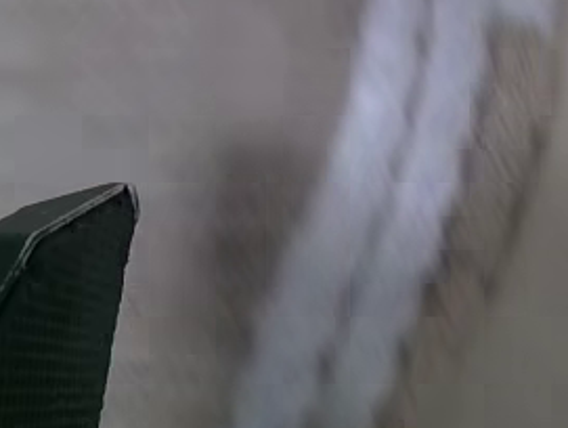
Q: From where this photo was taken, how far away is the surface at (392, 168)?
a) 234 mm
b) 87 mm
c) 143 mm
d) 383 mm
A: c
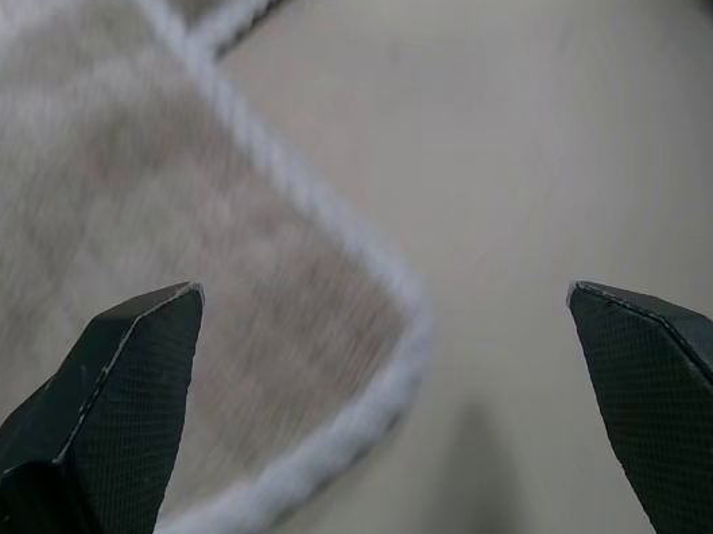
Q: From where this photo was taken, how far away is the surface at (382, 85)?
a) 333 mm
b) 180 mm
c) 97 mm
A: b
